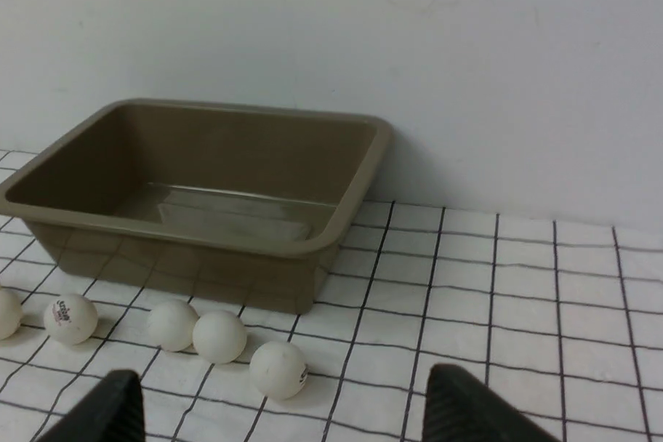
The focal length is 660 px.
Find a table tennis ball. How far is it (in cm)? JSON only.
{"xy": [70, 318], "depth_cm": 45.0}
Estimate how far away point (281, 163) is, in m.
0.574
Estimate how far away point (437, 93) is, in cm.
53.1
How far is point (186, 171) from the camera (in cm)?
61.5
